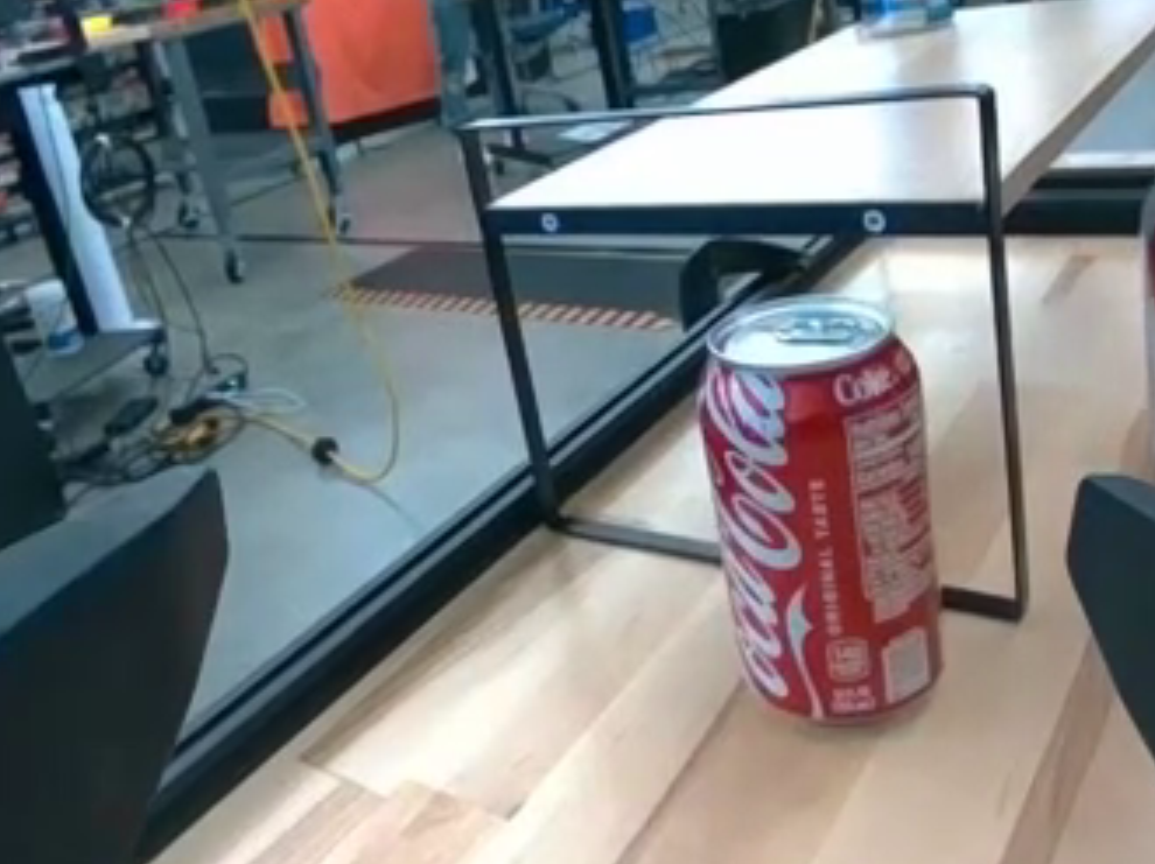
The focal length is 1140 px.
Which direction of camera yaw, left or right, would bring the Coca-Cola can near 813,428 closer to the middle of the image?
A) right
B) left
A)
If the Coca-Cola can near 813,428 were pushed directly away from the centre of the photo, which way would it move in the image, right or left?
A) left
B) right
B)
